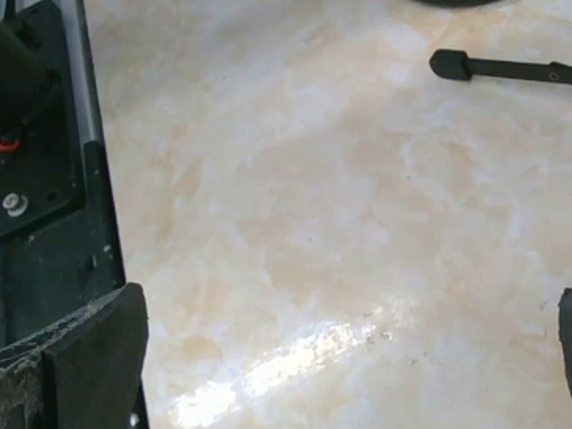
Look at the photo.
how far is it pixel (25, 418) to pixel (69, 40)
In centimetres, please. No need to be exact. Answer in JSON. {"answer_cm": 43}
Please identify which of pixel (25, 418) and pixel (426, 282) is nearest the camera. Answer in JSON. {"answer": "pixel (25, 418)"}
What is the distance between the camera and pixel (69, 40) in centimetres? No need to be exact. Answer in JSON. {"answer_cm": 49}
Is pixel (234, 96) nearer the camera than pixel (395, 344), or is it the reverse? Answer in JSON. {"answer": "pixel (395, 344)"}
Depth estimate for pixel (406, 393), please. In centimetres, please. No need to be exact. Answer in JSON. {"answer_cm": 27}
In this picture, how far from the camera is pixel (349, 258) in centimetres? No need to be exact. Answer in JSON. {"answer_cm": 32}
